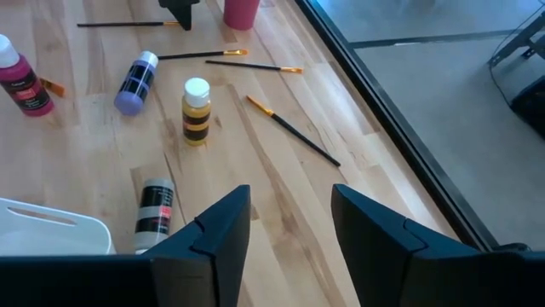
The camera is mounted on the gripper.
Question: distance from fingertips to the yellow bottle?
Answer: ~241 mm

